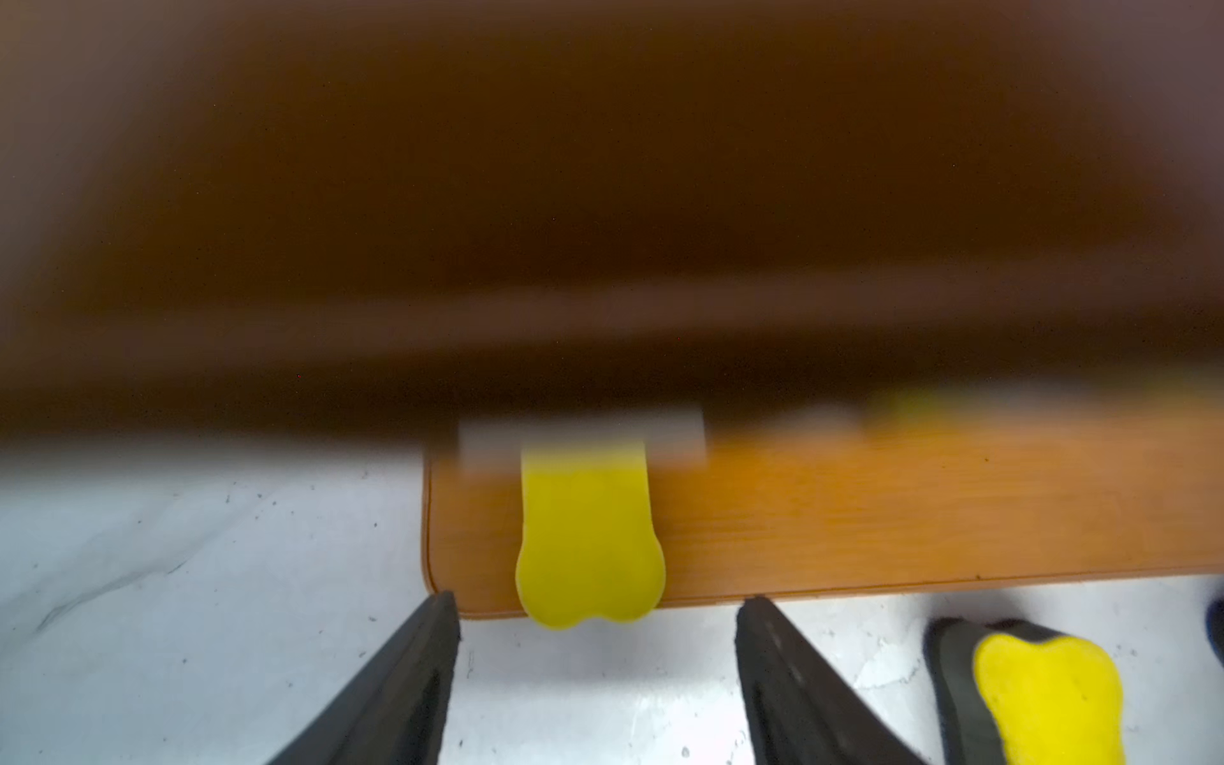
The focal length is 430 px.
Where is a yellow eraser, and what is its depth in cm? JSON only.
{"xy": [588, 569], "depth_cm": 11.5}
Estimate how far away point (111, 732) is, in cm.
13.6
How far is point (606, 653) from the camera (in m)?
0.137
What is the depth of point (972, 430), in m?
0.139
